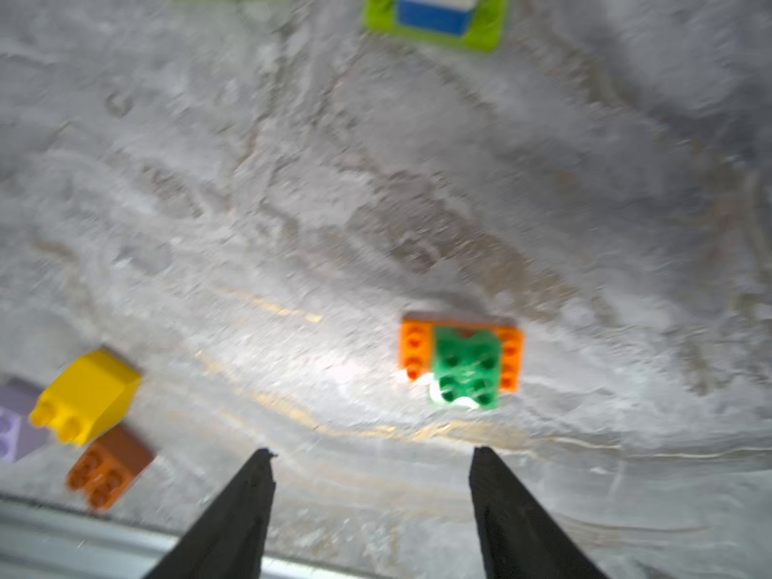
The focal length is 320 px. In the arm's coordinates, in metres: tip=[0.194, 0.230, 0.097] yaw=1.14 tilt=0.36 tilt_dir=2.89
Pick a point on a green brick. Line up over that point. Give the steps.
Green brick: pixel (468, 351)
Where the gripper would land: (388, 360)
Offset right in the picture: about 0.038 m
Offset up in the picture: about 0.016 m
Picture right, in the arm's axes = (cos(yaw), sin(yaw)) = (cos(1.14), sin(1.14)) = (0.418, 0.909)
Picture up, in the arm's axes = (-sin(yaw), cos(yaw)) = (-0.909, 0.418)
Move = offset right * picture right + offset up * picture up = 0.038 * (0.418, 0.909) + 0.016 * (-0.909, 0.418) = (0.001, 0.041) m
New position = tip + move = (0.194, 0.230) + (0.001, 0.041) = (0.195, 0.271) m
Distance to move = sqrt(0.001^2 + 0.041^2) = 0.041 m
Already lined up (within 0.02 m)? 0.041 >= 0.02, so no
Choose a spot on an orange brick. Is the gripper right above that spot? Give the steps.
Orange brick: pixel (117, 457)
Where the gripper would land: (388, 360)
Offset right in the picture: about -0.161 m
Offset up in the picture: about -0.057 m
Picture right, in the arm's axes = (cos(yaw), sin(yaw)) = (cos(1.14), sin(1.14)) = (0.418, 0.909)
Picture up, in the arm's axes = (-sin(yaw), cos(yaw)) = (-0.909, 0.418)
Move = offset right * picture right + offset up * picture up = -0.161 * (0.418, 0.909) + (-0.057) * (-0.909, 0.418) = (-0.015, -0.170) m
New position = tip + move = (0.194, 0.230) + (-0.015, -0.170) = (0.179, 0.060) m
Distance to move = sqrt((-0.015)^2 + (-0.170)^2) = 0.171 m
Lined up (within 0.02 m)? 0.171 >= 0.02, so no
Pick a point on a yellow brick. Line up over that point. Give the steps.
Yellow brick: pixel (86, 401)
Where the gripper would land: (388, 360)
Offset right in the picture: about -0.167 m
Offset up in the picture: about -0.020 m
Picture right, in the arm's axes = (cos(yaw), sin(yaw)) = (cos(1.14), sin(1.14)) = (0.418, 0.909)
Picture up, in the arm's axes = (-sin(yaw), cos(yaw)) = (-0.909, 0.418)
Move = offset right * picture right + offset up * picture up = -0.167 * (0.418, 0.909) + (-0.020) * (-0.909, 0.418) = (-0.052, -0.160) m
New position = tip + move = (0.194, 0.230) + (-0.052, -0.160) = (0.142, 0.070) m
Distance to move = sqrt((-0.052)^2 + (-0.160)^2) = 0.168 m
Already lined up (within 0.02 m)? 0.168 >= 0.02, so no
